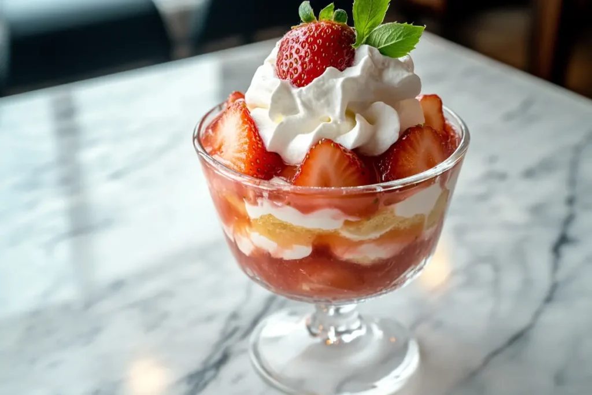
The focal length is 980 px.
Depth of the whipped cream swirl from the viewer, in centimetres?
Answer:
35.2 cm
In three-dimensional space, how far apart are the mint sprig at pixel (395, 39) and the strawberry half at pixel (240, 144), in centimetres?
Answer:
7.0 cm
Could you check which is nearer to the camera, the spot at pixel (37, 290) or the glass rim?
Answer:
the glass rim
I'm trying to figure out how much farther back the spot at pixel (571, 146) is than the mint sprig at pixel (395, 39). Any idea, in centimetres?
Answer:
18.0 cm
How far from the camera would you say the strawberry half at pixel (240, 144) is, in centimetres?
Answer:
35.1 cm
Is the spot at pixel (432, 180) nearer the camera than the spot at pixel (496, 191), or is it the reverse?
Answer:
the spot at pixel (432, 180)
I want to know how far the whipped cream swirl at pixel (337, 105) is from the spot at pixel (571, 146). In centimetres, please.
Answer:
23.3 cm
